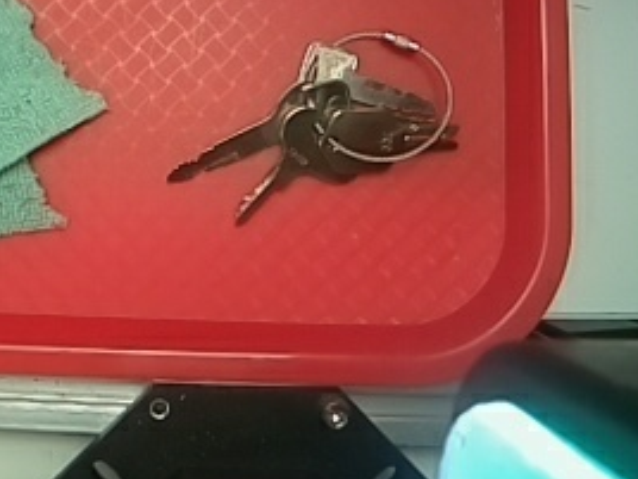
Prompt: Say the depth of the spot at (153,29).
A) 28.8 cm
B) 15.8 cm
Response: A

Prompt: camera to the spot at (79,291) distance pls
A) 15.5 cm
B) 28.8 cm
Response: B

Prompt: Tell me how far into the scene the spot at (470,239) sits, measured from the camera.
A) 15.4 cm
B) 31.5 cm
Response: B

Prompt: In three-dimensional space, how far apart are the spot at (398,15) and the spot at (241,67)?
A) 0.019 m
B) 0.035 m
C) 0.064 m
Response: C

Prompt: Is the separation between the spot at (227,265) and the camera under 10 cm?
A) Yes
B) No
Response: B

